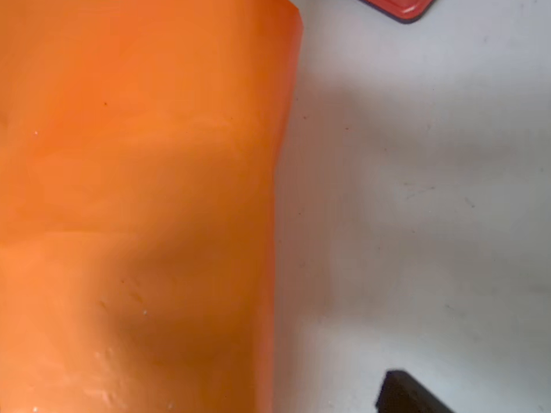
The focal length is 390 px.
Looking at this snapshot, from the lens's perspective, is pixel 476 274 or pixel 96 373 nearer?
pixel 96 373

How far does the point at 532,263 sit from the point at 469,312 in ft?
0.084

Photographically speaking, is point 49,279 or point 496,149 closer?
point 49,279

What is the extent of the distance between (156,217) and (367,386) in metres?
0.108

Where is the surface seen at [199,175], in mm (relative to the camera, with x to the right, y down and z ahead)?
(-25, -10, 127)

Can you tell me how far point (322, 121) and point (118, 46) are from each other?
0.097 meters

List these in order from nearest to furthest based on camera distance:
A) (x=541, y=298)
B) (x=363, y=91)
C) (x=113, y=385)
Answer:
1. (x=113, y=385)
2. (x=541, y=298)
3. (x=363, y=91)

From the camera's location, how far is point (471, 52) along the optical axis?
0.172 meters

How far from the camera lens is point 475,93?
6.72 inches

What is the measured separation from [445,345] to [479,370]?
12 millimetres

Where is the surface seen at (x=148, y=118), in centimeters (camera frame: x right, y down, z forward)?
(-4.4, -2.9, 12.8)

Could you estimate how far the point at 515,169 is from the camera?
6.50 inches

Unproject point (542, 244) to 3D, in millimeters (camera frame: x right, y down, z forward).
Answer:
(89, 11, 161)

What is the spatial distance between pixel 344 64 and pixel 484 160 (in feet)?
0.218

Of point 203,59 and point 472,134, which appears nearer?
point 203,59

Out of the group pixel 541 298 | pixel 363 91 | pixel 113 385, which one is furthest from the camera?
pixel 363 91

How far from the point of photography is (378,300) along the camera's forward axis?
0.174 meters

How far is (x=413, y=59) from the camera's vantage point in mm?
178

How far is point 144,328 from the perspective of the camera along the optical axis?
4.61 inches

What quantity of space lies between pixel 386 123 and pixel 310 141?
0.032m

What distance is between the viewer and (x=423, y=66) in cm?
17.7

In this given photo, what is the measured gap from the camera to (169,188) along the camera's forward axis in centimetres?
12.4

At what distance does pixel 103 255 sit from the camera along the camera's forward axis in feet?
0.386
